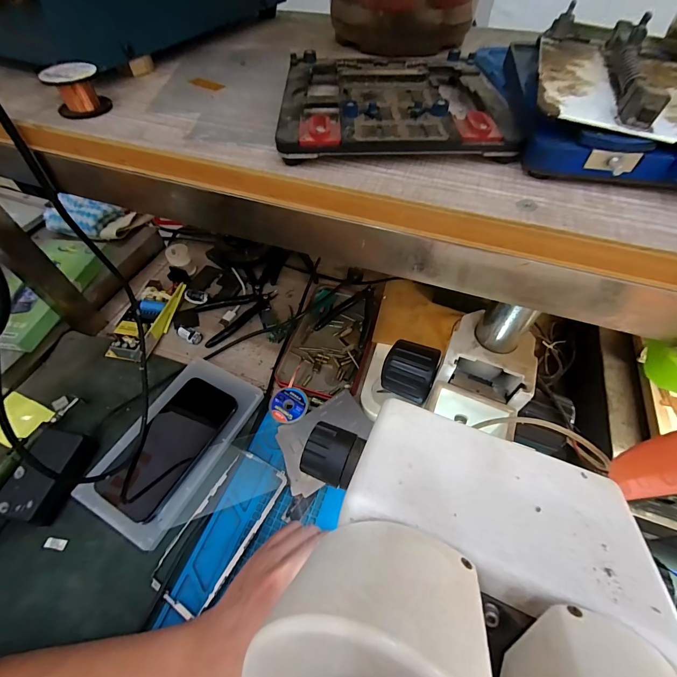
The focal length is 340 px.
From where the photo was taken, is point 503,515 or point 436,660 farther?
point 503,515

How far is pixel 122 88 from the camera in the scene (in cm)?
22.8

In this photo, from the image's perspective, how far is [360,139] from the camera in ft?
0.521

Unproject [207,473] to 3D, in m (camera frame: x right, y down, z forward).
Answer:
(-0.141, 0.146, 0.361)

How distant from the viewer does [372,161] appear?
170mm

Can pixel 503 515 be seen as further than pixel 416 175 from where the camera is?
No

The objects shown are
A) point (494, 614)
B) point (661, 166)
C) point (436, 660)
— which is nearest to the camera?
point (436, 660)

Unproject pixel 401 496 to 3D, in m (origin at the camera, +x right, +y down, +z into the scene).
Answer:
(0.023, 0.059, 0.125)

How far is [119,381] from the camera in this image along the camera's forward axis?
1.413 feet

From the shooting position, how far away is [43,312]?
0.440 metres

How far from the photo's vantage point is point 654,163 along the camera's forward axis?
0.469 ft

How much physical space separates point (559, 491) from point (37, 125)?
0.332m

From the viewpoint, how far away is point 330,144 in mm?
159

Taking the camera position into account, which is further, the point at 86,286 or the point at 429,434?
the point at 86,286

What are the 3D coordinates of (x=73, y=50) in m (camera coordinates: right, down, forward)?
(-0.160, -0.174, 0.203)

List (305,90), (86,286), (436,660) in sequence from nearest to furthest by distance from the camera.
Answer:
(436,660), (305,90), (86,286)

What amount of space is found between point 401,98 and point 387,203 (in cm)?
7.7

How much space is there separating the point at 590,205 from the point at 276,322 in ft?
1.305

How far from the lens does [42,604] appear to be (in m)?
0.305

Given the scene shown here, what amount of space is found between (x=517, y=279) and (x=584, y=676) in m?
0.141

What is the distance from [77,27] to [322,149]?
0.586 feet

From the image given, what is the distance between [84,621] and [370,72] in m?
0.483

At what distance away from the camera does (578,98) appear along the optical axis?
0.505ft
